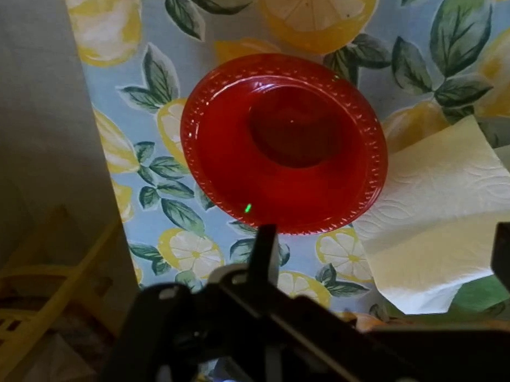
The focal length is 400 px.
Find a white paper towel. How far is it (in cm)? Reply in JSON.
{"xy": [448, 212], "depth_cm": 29.1}
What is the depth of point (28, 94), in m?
1.29
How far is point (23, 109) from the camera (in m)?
1.33
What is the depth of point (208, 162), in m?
0.30
